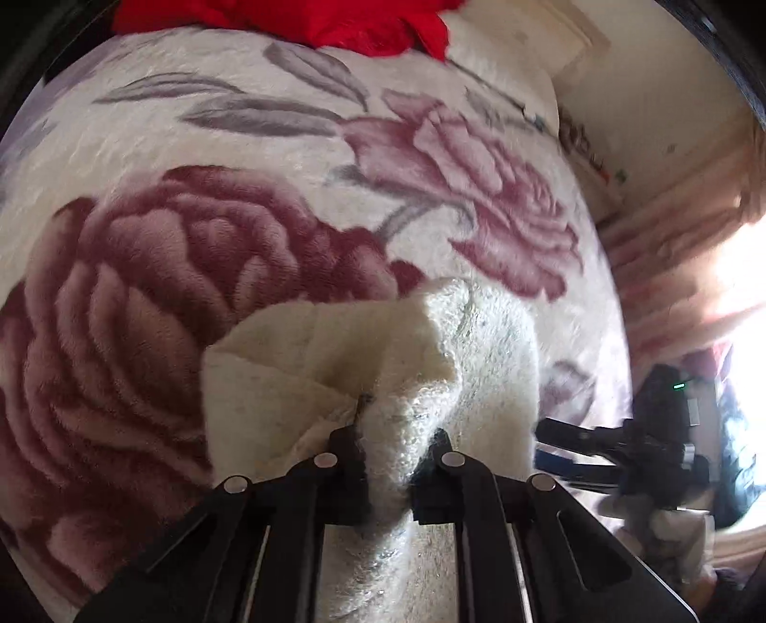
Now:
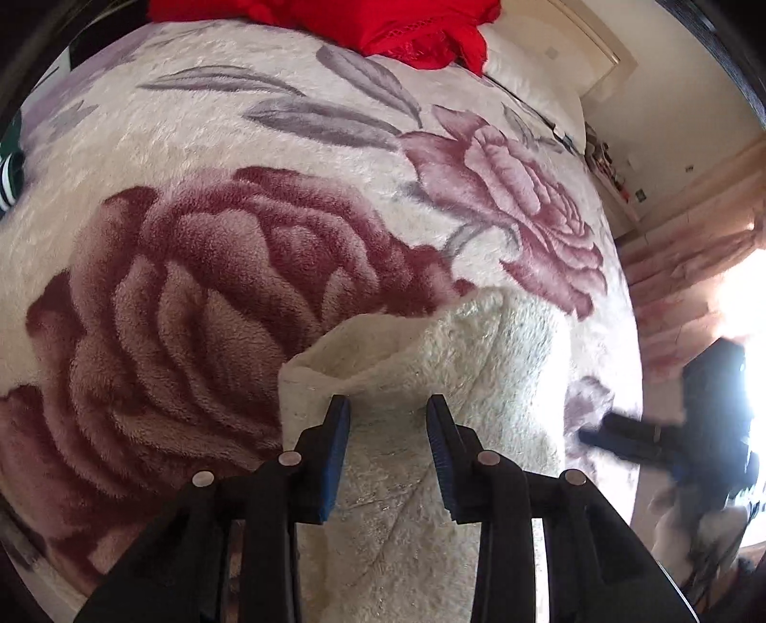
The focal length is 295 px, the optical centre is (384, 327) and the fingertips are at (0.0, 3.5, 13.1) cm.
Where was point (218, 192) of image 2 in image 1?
[146, 194]
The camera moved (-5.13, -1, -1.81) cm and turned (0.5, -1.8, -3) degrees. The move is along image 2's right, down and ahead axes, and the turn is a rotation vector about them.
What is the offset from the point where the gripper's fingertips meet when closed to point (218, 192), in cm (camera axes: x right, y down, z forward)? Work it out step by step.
Same point in image 1: (146, 194)
Lens distortion: too large to triangulate
Depth by eye ≈ 18.8 cm
Right of the camera ≈ -13.1 cm
Down from the camera ≈ -10.6 cm
Offset = (right, down, depth) − fingertips = (-13.1, -10.6, 18.8) − (0.0, 3.5, 13.1) = (-13.1, -14.1, 5.7) cm
Between the fingers? no
